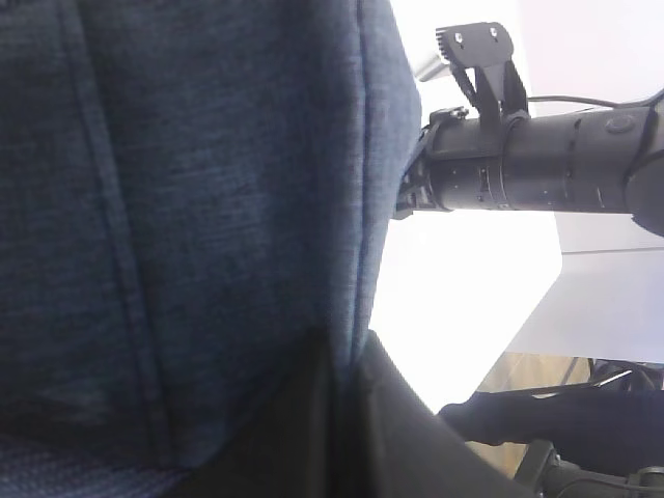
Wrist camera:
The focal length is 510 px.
In this picture, how far from the camera is pixel 108,279, in centimetres?
=> About 10.4 centimeters from the camera.
In this picture, how far from the camera is pixel 221,361, in centimetres?
=> About 11.2 centimeters from the camera.
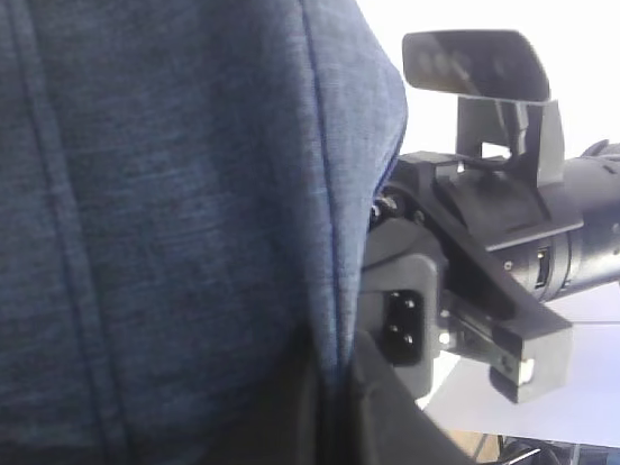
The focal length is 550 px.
In this picture, how far from the camera is pixel 547,218, in centimetres?
=> About 21.7 centimeters from the camera.
In this picture, how far from the camera is pixel 337,346, in centimetres?
=> About 10.3 centimeters from the camera.
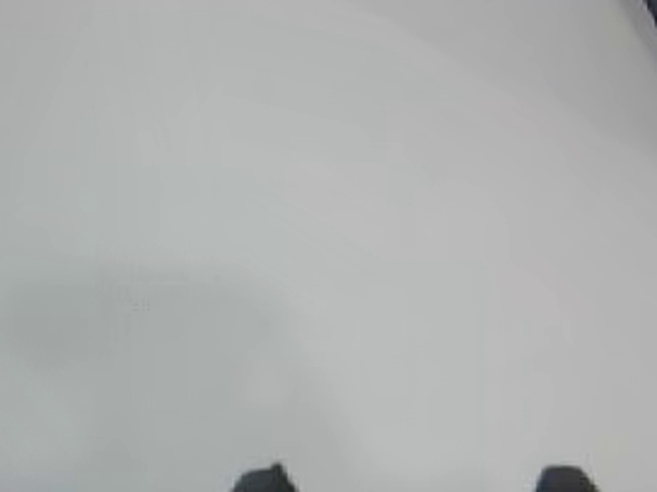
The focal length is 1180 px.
In this picture, how far from the camera is pixel 136,66, in centimetres?
=> About 53.8 centimeters from the camera.
In this picture, how far from the camera is pixel 571,319, in centimetres?
=> About 41.1 centimeters from the camera.
